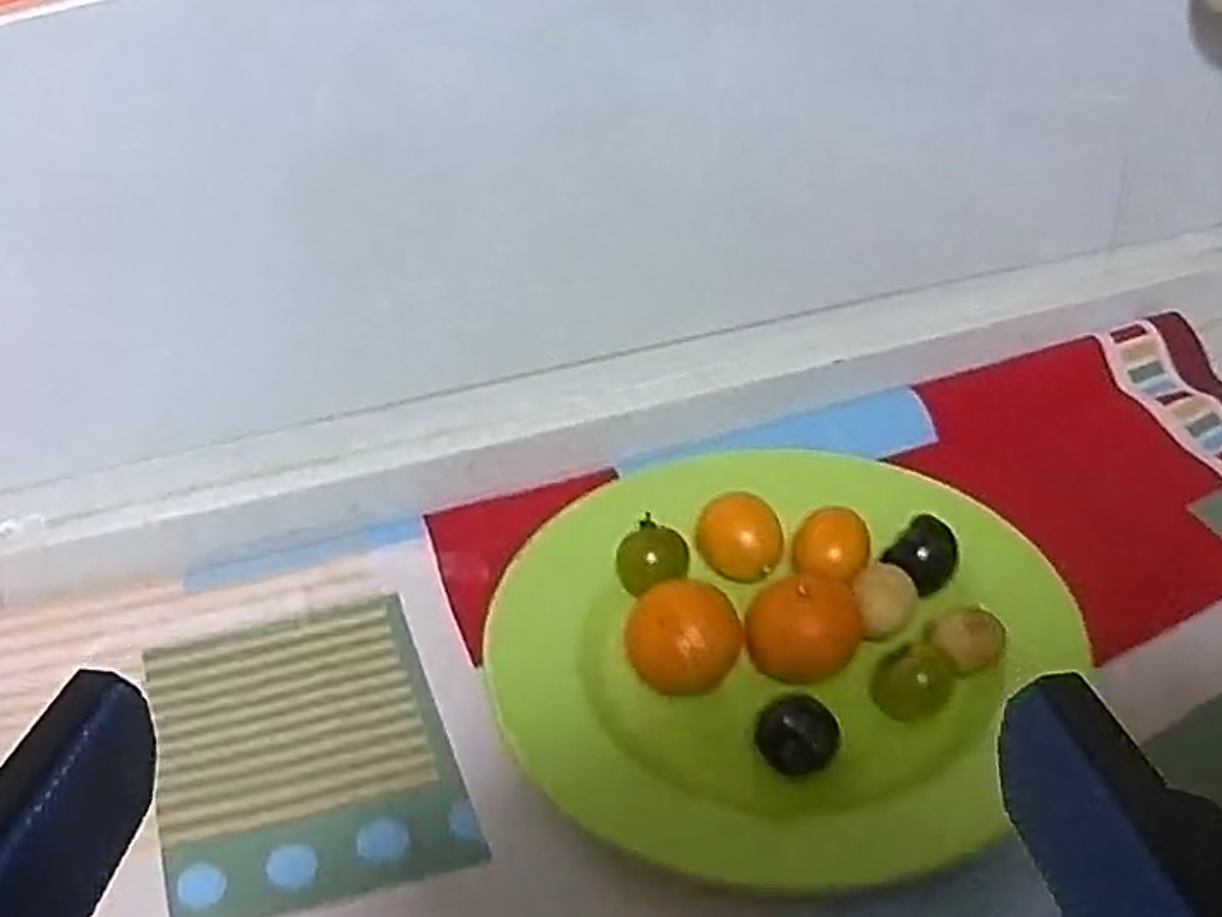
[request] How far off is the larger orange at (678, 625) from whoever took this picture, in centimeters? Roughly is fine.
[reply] 35 cm.
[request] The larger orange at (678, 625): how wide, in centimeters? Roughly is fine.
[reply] 4 cm.
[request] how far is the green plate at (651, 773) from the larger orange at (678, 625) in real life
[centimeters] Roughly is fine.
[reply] 5 cm.
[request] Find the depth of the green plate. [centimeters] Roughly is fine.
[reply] 32 cm.
